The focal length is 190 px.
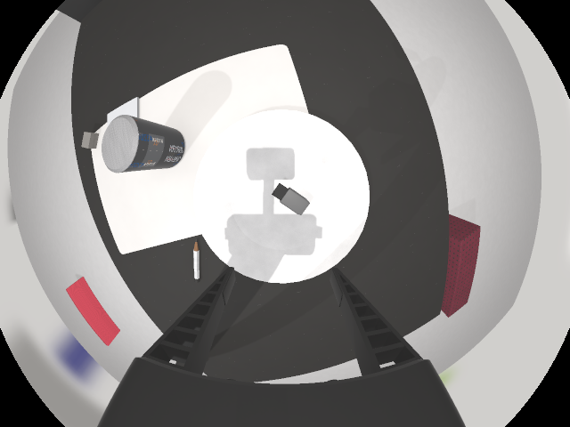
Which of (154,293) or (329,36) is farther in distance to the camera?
(154,293)

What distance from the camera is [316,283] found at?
1.071 feet

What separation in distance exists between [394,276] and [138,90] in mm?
618

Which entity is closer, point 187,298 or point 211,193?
point 211,193

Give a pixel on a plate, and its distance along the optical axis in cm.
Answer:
(260,216), 28.7 cm

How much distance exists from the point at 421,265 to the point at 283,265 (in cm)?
30.4

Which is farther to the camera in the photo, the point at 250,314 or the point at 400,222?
the point at 250,314

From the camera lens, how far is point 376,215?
0.30 meters

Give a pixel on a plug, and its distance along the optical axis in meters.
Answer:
[290, 198], 0.269 meters

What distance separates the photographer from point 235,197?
279 millimetres

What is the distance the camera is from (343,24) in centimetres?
21.1

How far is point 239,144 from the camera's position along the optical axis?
253mm

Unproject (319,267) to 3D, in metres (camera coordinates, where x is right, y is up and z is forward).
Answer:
(0.056, -0.088, 0.300)

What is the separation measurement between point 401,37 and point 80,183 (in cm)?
253.4

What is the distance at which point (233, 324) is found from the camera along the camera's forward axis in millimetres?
347

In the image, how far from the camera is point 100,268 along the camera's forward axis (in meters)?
1.02

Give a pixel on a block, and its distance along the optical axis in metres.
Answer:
(90, 140), 0.217 metres

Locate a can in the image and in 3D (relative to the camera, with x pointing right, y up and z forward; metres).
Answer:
(141,145), at (-0.151, 0.072, 0.152)

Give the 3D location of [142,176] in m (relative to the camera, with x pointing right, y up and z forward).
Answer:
(-0.248, 0.065, 0.266)

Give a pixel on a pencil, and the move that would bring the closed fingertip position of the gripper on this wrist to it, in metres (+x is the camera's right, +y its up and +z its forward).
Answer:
(196, 262), offset (-0.151, -0.036, 0.150)

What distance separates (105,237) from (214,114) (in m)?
0.36

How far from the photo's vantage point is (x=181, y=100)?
0.785 feet
